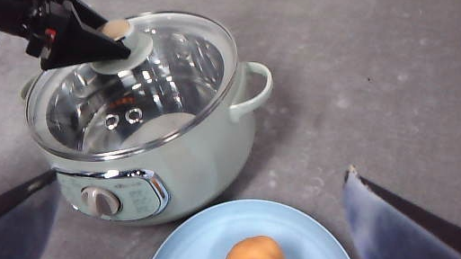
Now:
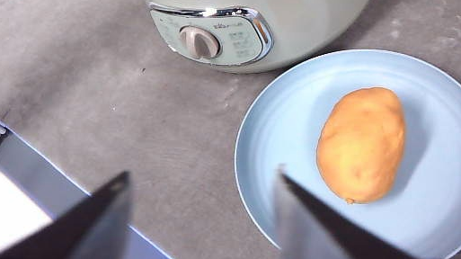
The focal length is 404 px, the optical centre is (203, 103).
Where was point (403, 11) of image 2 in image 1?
[276, 163]
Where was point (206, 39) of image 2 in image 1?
[107, 197]
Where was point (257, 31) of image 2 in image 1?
[154, 189]
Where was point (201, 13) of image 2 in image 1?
[103, 175]
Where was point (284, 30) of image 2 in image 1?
[178, 186]
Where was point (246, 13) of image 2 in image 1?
[144, 173]
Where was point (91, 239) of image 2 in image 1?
on the gripper
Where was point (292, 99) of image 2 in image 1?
[190, 250]
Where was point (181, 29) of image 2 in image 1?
[83, 189]
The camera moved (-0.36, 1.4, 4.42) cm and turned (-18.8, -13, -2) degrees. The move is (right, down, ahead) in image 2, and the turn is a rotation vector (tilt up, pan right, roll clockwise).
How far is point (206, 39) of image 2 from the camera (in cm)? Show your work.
Match in image 1: (107, 197)
Lens distortion: small
With the camera's turn undone = (107, 197) rotated by (18.8, 13, 2) degrees = (201, 60)
Parallax in y = 60 - 39 = 21 px
Pixels from centre = 60 - 103 = -43 px
Depth = (focal length × move down - pixels from centre × move ahead) / parallax = (404 × 1.4 - (-43) × 4.42) / 21 = (565.6 - (-190.06)) / 21 = 755.66 / 21 = 36.0 cm
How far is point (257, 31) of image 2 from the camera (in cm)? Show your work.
Match in image 1: (154, 189)
Lens distortion: small
With the camera's turn undone = (154, 189) rotated by (18.8, 13, 2) degrees = (246, 54)
Parallax in y = 54 - 31 = 23 px
Pixels from centre = 54 - 103 = -49 px
Depth = (focal length × move down - pixels from centre × move ahead) / parallax = (404 × 1.4 - (-49) × 4.42) / 23 = (565.6 - (-216.58)) / 23 = 782.18 / 23 = 34.0 cm
